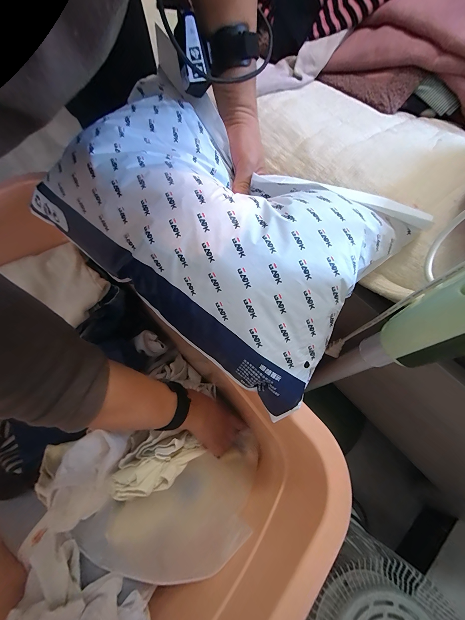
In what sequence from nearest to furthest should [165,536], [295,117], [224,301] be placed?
[224,301], [165,536], [295,117]

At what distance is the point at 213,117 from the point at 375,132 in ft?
0.867

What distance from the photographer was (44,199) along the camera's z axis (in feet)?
1.058

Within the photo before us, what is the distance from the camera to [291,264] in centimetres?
23.0

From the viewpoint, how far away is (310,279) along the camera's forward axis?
0.233 meters

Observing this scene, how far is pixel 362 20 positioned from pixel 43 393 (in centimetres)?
74.5

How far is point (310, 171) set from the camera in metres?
0.365

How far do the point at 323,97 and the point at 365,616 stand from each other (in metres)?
0.783

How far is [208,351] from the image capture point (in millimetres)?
282

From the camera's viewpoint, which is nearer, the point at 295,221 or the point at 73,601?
the point at 295,221

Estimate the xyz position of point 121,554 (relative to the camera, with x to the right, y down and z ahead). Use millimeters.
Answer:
(-169, 372, 375)

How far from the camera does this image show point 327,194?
0.283 m

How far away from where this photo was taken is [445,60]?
15.79 inches

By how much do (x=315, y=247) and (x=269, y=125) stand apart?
0.936 feet

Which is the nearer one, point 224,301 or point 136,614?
point 224,301

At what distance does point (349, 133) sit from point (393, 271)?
0.241 m

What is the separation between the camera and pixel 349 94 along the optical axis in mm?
450

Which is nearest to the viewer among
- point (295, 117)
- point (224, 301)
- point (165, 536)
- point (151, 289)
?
point (224, 301)

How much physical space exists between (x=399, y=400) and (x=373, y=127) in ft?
1.563

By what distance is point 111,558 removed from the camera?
37.8cm

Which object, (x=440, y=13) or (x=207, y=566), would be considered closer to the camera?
(x=207, y=566)

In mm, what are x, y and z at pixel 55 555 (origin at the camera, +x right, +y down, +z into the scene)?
(-270, 374, 376)

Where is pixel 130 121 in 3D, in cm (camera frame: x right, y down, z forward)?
(-12.4, -22.9, 29.9)
